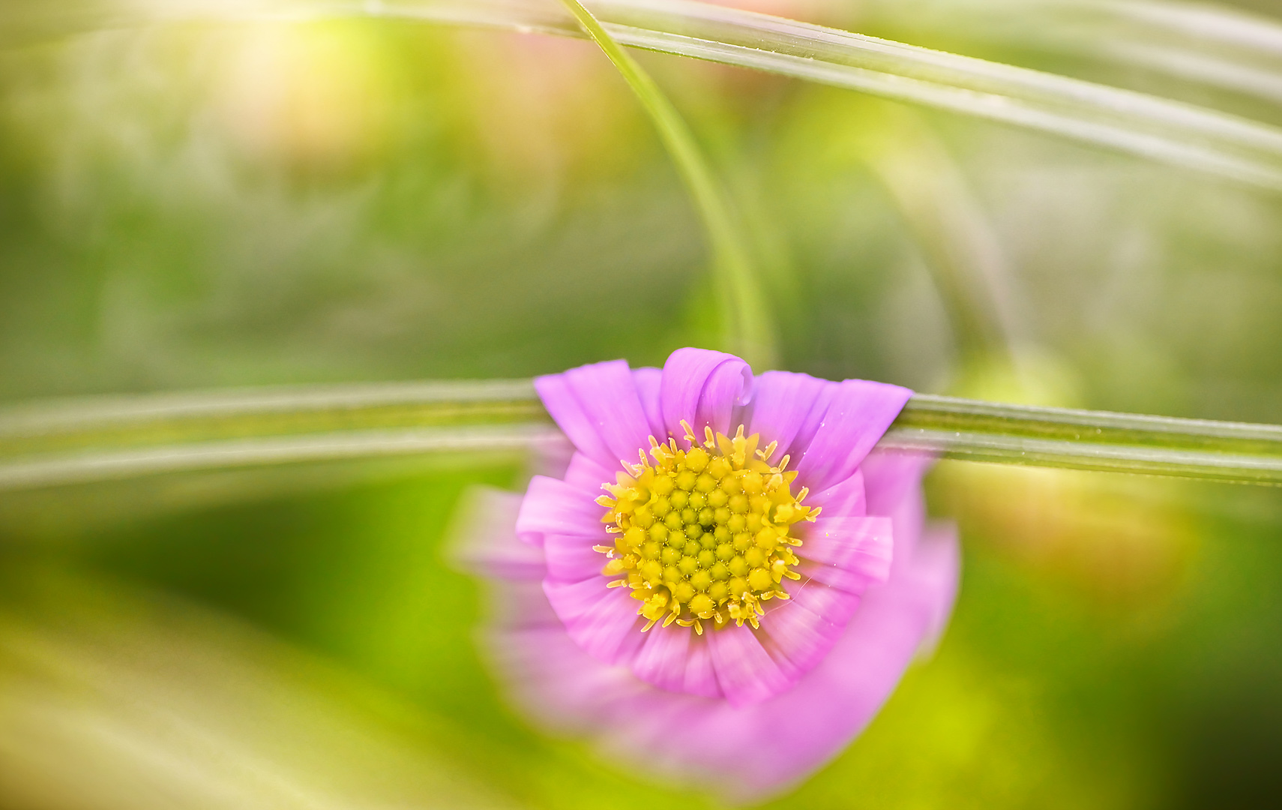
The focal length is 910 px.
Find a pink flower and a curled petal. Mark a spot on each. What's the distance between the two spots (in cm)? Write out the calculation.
Pink flower: at (716, 568), depth ≈ 3.7 cm
Curled petal: at (597, 410), depth ≈ 3.6 cm
Difference across the image ≈ 0.8 cm
Depth difference = 3.7 - 3.6 = 0.1 cm
Straight-line distance = √(difference across the image² + depth difference²) = √(0.8² + 0.1²) = 0.8 cm
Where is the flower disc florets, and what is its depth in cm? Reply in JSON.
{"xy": [702, 529], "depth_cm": 3.7}
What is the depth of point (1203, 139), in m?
0.053
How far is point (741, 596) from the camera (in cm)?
3.7
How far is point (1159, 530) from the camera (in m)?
0.051
